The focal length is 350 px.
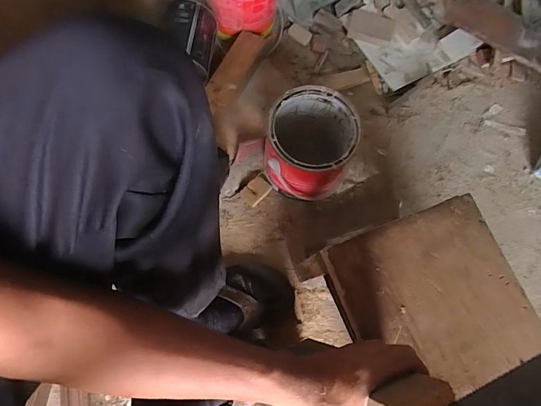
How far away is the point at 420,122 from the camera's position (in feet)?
2.486

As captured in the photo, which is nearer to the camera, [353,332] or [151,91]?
[151,91]

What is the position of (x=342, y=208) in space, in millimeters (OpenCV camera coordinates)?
(140, 11, 686)

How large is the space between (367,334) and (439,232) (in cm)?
16.3

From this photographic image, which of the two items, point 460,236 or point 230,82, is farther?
point 230,82

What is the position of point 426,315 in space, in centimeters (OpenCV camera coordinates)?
(18.8, 13.6, 42.8)

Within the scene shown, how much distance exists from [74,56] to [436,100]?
0.755 m

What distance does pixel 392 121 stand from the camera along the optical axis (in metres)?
0.748

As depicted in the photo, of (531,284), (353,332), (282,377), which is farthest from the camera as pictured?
(531,284)

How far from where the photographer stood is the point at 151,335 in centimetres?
28.9

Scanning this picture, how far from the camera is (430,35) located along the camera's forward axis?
2.645ft

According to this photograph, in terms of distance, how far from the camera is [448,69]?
0.791m

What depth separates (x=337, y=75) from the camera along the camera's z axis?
2.486ft

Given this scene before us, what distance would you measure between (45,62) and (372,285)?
1.274 feet

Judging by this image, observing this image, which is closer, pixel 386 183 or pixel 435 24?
pixel 386 183

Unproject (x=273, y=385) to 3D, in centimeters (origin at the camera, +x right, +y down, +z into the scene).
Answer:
(0.3, 17.2, 33.5)

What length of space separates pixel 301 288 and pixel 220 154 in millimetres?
294

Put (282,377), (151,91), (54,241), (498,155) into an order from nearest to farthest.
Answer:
(151,91) < (54,241) < (282,377) < (498,155)

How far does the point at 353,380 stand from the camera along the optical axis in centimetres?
33.2

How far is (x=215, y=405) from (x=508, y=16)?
0.999 meters

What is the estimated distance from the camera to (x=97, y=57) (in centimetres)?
20.0

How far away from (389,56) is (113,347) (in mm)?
779

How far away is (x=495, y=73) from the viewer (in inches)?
31.49
